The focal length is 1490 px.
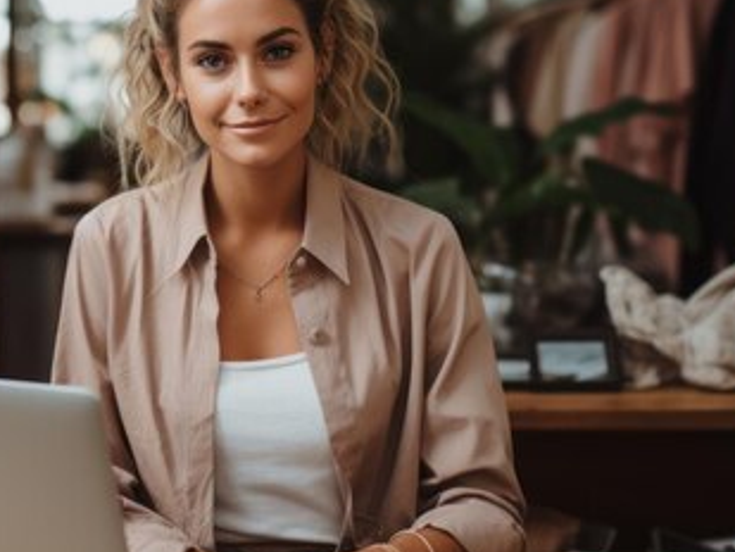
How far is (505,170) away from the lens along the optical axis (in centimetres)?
277

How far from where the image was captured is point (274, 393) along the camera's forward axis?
1608 millimetres

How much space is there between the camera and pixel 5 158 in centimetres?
604

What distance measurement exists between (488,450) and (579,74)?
351cm

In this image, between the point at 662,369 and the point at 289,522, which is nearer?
the point at 289,522

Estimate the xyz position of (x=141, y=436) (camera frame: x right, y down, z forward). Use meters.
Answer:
(-0.24, 0.17, 1.61)

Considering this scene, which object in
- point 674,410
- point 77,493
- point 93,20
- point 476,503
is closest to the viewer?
point 77,493

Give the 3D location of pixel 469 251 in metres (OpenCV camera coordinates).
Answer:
(0.19, -0.05, 2.77)

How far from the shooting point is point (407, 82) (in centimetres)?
691

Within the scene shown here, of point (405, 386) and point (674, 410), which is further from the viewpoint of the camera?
point (674, 410)

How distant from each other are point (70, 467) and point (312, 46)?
0.71 meters

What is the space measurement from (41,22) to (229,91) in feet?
42.5

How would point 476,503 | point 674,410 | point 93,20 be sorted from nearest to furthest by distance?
point 476,503 → point 674,410 → point 93,20

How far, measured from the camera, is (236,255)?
5.54 feet

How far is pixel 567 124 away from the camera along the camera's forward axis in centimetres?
274

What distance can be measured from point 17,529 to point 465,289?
2.08 feet

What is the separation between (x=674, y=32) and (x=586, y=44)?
2.53ft

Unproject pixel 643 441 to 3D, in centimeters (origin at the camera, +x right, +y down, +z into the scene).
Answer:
(44, 26, 245)

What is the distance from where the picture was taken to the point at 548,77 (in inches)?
220

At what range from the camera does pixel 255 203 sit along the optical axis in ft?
5.58

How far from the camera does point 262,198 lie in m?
1.70

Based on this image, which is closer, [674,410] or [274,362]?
[274,362]

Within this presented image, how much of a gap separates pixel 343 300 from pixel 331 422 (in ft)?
0.44
